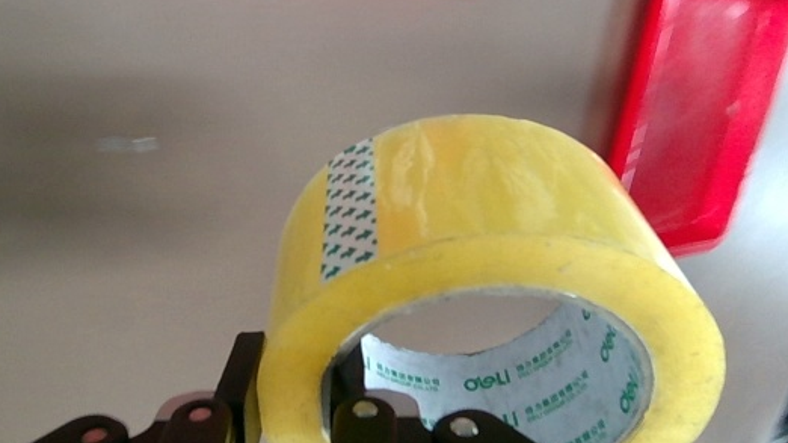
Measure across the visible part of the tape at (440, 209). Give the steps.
Physical size ≈ 9.4 cm
Edges: (273, 302), (704, 306)
Size in pixels = √((704 − 273)² + (306 − 302)²) = 431 px
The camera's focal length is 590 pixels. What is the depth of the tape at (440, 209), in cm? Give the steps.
Distance = focal length × physical size ÷ size in pixels = 590 × 9.4 ÷ 431 = 12.9 cm
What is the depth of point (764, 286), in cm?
91.3
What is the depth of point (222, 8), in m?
0.377
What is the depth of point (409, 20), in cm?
44.8
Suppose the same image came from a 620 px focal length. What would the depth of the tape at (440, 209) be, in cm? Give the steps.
Distance = focal length × physical size ÷ size in pixels = 620 × 9.4 ÷ 431 = 13.5 cm
